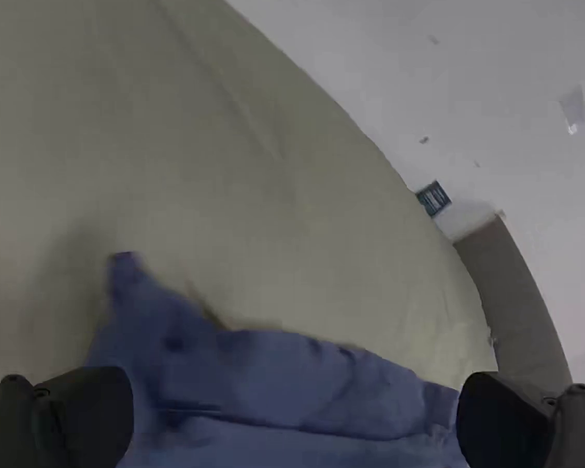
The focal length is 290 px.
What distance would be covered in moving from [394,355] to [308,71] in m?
1.017

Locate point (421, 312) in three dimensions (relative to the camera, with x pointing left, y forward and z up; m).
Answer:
(-0.271, 0.569, -0.167)

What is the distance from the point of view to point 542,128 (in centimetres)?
100.2

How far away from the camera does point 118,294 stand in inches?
6.67

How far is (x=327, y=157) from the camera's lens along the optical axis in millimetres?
590

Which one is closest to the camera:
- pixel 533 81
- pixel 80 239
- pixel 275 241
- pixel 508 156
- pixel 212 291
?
pixel 80 239

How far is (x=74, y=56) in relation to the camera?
0.220 meters

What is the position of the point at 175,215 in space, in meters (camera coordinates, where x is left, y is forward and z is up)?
(0.102, 0.244, 0.016)

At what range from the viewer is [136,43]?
304 millimetres

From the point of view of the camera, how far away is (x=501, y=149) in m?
1.124

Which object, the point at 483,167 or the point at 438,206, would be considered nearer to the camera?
the point at 483,167

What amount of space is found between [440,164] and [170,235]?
132.0 cm

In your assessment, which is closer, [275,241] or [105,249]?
[105,249]

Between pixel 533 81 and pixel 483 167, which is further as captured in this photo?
pixel 483 167

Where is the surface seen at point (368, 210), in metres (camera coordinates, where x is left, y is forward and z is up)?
(-0.164, 0.616, 0.050)

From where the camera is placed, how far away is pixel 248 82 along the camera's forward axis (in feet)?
1.643

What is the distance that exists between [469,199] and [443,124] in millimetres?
465

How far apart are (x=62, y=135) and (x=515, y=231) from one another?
1.962 meters

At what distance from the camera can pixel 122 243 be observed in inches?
7.67

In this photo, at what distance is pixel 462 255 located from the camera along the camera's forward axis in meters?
1.324

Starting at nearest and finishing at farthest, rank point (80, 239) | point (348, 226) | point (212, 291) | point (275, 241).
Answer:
point (80, 239)
point (212, 291)
point (275, 241)
point (348, 226)

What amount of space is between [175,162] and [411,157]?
1.194m

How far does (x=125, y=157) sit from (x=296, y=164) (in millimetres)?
284
